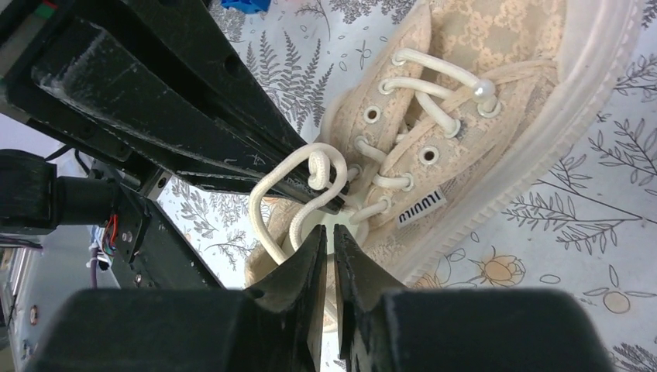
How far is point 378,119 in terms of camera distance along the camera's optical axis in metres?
0.16

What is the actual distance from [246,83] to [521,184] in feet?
0.43

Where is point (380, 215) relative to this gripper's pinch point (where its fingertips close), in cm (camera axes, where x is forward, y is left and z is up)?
(0.7, -2.4, 0.6)

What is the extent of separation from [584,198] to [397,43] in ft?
0.39

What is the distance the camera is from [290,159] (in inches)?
5.51

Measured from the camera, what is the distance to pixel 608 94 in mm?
145

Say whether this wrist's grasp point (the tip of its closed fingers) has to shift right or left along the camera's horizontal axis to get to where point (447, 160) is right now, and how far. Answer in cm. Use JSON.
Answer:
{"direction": "right", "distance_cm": 5.0}

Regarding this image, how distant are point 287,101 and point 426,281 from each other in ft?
0.59

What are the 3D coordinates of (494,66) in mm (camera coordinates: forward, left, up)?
(156, -76, 58)

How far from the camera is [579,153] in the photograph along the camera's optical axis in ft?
0.53

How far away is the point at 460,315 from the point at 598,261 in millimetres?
165

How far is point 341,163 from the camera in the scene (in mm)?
138

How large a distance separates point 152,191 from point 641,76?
23.6 centimetres

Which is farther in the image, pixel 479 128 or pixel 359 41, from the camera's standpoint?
pixel 359 41

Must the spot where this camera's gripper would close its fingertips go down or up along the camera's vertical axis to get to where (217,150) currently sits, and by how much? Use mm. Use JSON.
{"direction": "up", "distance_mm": 33}

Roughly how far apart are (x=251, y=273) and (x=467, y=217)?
0.11 metres

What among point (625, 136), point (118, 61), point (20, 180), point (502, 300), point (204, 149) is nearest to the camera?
point (502, 300)

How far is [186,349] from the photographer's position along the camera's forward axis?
0.099 feet

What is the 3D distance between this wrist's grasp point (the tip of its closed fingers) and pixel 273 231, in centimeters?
4.0

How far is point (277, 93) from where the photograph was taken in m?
0.29

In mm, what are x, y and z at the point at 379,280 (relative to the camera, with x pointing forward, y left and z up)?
(85, -12, -23)

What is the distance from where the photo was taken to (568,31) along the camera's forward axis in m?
0.13

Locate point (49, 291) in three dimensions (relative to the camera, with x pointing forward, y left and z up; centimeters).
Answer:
(62.2, 52.9, -19.1)

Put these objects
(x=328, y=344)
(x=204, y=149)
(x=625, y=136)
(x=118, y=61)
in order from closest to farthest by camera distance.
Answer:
1. (x=118, y=61)
2. (x=204, y=149)
3. (x=625, y=136)
4. (x=328, y=344)

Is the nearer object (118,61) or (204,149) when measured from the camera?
(118,61)

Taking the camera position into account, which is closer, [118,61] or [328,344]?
[118,61]

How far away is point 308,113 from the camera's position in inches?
10.51
